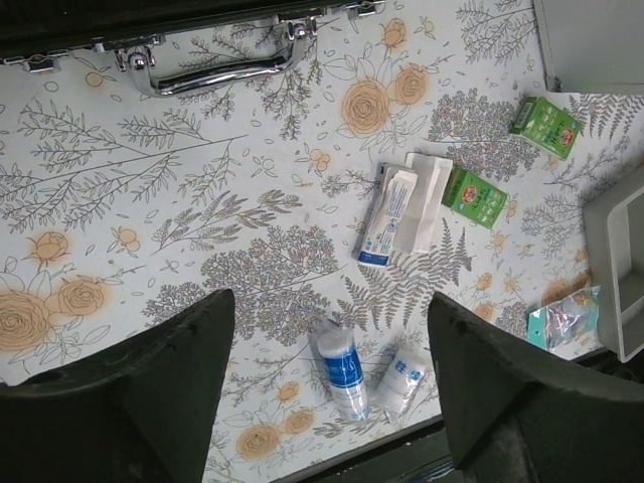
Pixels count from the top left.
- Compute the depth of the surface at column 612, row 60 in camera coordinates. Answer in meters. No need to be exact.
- 0.31 meters
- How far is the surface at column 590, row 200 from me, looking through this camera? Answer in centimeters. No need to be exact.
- 45 centimeters
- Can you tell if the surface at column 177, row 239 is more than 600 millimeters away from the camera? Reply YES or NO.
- NO
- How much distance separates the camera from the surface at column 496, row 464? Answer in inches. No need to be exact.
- 3 inches
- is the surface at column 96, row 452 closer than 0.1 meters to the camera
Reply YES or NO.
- YES
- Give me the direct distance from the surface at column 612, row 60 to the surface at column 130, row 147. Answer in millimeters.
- 347 millimeters
